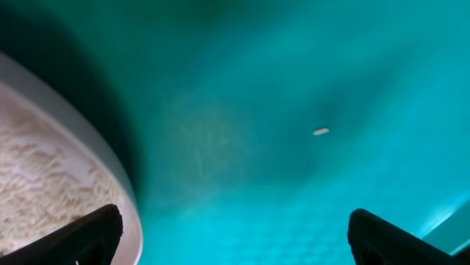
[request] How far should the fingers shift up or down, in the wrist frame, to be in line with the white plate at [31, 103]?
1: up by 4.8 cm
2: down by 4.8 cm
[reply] 1
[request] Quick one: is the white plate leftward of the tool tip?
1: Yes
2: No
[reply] 1
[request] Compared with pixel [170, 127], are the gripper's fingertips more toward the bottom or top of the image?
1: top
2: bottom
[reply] 2
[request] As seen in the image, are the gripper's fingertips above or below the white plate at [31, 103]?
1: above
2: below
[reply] 2
